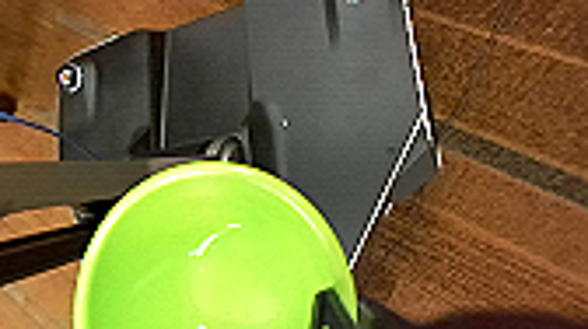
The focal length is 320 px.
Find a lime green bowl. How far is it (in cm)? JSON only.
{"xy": [215, 257], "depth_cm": 16.9}
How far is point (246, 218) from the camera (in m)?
0.163
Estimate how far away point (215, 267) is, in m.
0.169
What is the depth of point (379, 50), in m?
0.416
